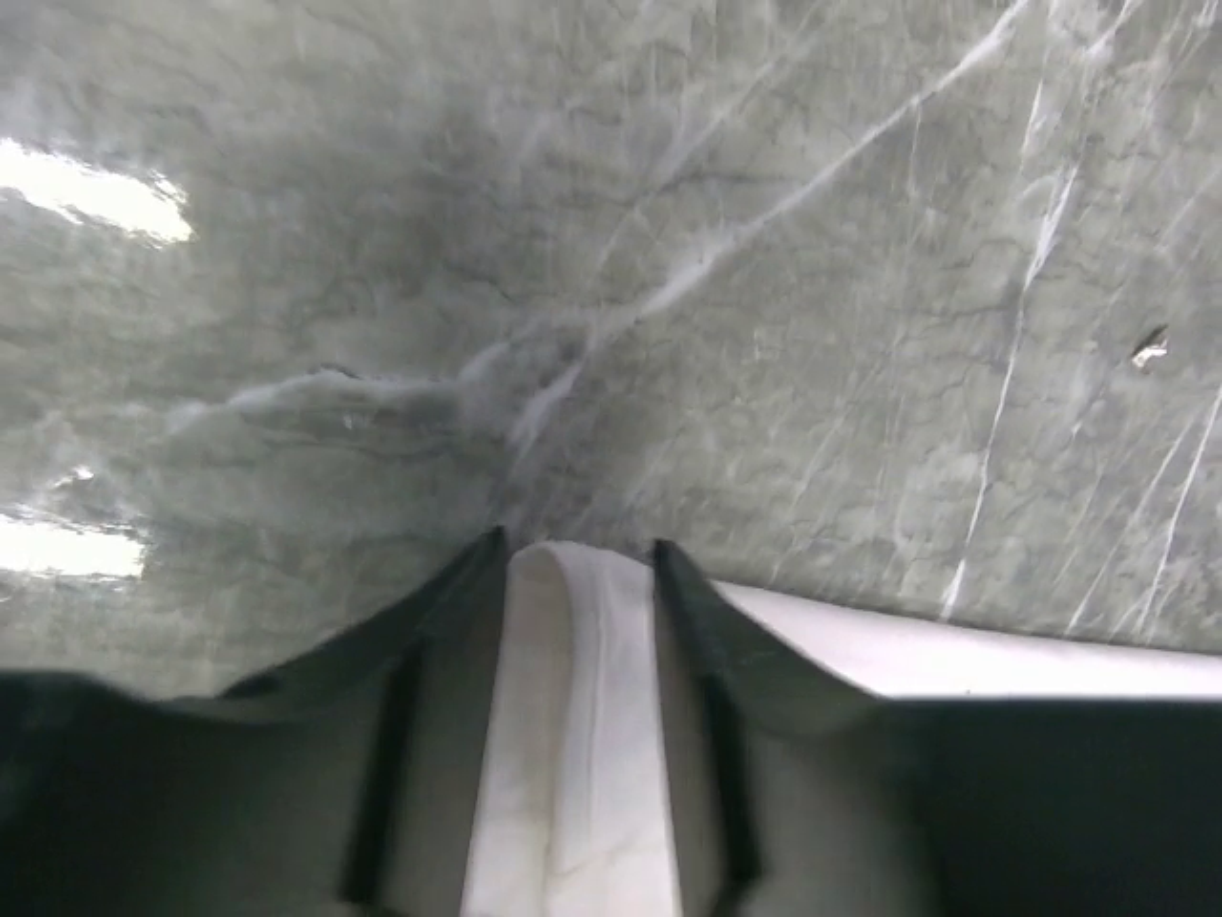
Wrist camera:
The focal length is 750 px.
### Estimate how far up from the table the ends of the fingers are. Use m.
0.017 m

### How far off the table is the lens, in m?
0.147 m

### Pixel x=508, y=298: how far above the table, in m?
0.000 m

